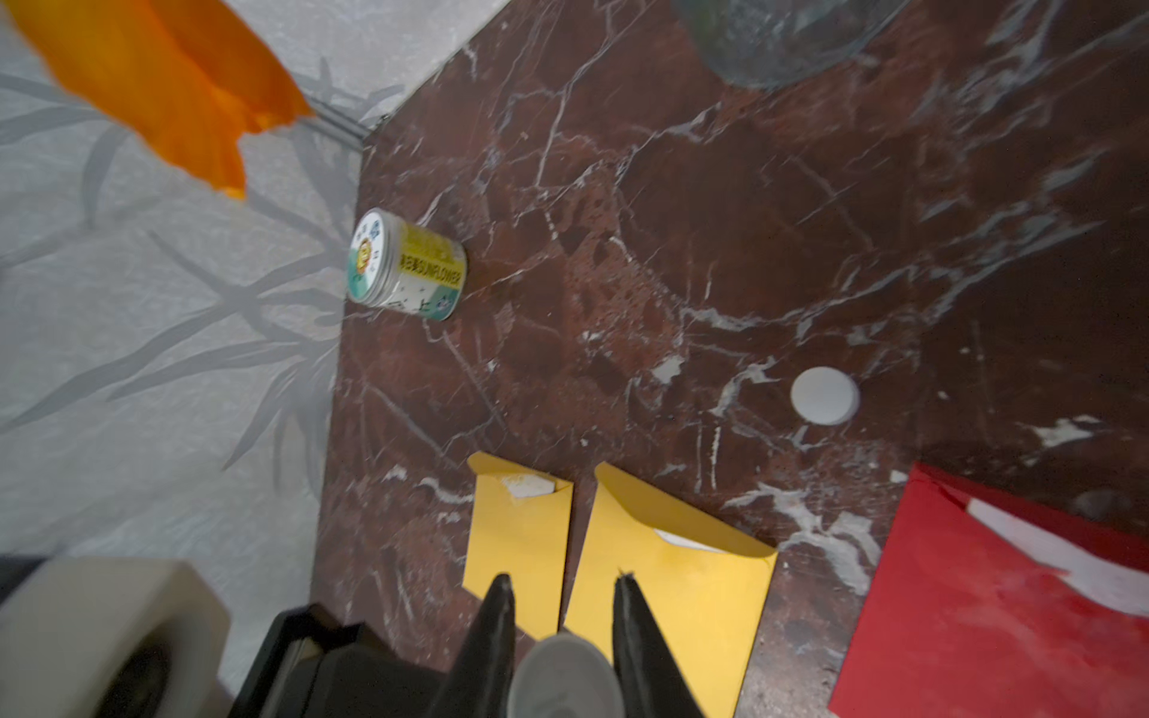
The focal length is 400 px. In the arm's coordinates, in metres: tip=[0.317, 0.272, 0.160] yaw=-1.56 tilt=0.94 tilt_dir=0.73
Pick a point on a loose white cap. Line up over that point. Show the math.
Loose white cap: pixel (825, 394)
Where the gripper would land: (764, 513)
Gap right in the picture ≈ 0.036 m
Gap up in the picture ≈ 0.052 m
Picture right, in the arm's axes = (cos(yaw), sin(yaw)) = (cos(-1.56), sin(-1.56)) = (0.011, -1.000)
Picture up, in the arm's axes = (-sin(yaw), cos(yaw)) = (1.000, 0.011)
Move = gap right · picture right + gap up · picture up = 0.036 · (0.011, -1.000) + 0.052 · (1.000, 0.011) = (0.052, -0.035) m
Goal = tip + move = (0.317, 0.272) + (0.052, -0.035) = (0.369, 0.237) m
Length of the move = √(0.052² + (-0.035)²) = 0.063 m
Already lined up (within 0.02 m)? 0.063 ≥ 0.02, so no
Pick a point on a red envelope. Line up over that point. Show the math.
Red envelope: pixel (994, 598)
Where the gripper would land: (764, 513)
Gap right in the picture ≈ 0.079 m
Gap up in the picture ≈ -0.020 m
Picture right, in the arm's axes = (cos(yaw), sin(yaw)) = (cos(-1.56), sin(-1.56)) = (0.011, -1.000)
Picture up, in the arm's axes = (-sin(yaw), cos(yaw)) = (1.000, 0.011)
Move = gap right · picture right + gap up · picture up = 0.079 · (0.011, -1.000) + (-0.020) · (1.000, 0.011) = (-0.019, -0.079) m
Goal = tip + move = (0.317, 0.272) + (-0.019, -0.079) = (0.298, 0.193) m
Length of the move = √((-0.019)² + (-0.079)²) = 0.081 m
Already lined up (within 0.02 m)? 0.081 ≥ 0.02, so no
